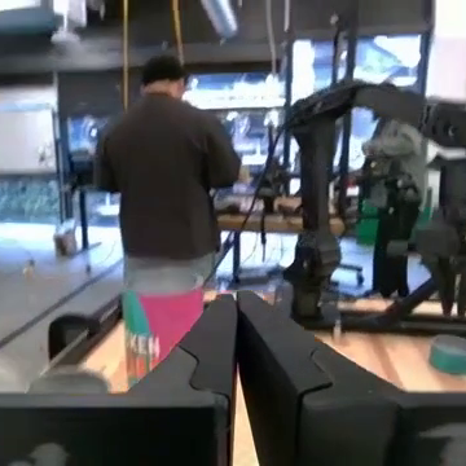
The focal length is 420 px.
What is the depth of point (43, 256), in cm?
449.3
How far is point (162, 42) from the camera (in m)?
4.66
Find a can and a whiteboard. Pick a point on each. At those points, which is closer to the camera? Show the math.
Can: pixel (162, 297), depth: about 29.8 cm
Whiteboard: pixel (13, 131), depth: about 494.2 cm
Comparison: 29.8 < 494.2
Answer: can
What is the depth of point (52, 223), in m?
5.07
